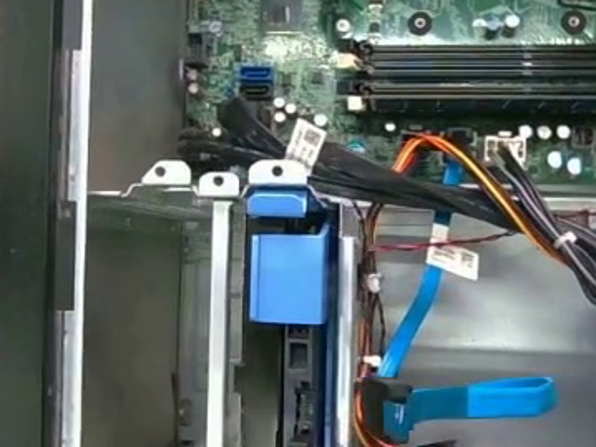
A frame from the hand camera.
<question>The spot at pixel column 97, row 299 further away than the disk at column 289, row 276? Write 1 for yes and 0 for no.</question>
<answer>1</answer>
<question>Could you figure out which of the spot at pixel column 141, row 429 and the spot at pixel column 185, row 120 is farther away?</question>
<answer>spot at pixel column 185, row 120</answer>
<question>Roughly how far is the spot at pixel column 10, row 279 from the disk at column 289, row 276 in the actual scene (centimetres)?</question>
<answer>8.0</answer>
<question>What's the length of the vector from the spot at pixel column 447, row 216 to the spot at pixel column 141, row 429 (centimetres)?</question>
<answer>16.6</answer>
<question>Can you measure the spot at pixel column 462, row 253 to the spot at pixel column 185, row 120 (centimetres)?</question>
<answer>15.9</answer>
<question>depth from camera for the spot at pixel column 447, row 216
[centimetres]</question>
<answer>28.8</answer>
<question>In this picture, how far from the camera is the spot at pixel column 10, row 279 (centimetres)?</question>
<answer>19.1</answer>
